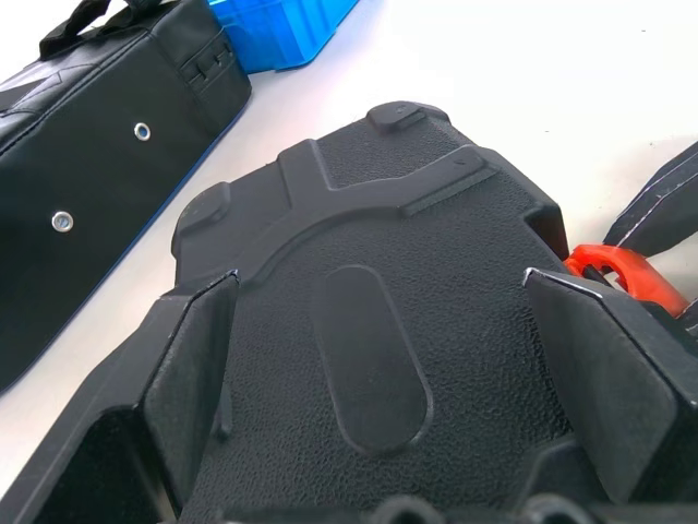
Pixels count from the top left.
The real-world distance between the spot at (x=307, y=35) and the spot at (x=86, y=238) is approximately 10.8 inches.
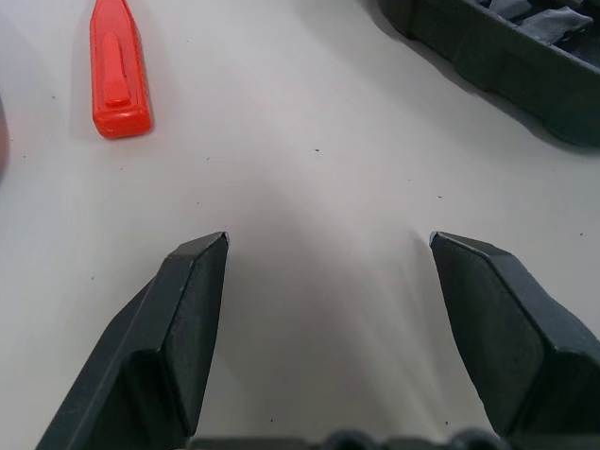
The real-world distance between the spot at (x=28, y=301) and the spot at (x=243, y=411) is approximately 2.5 inches.
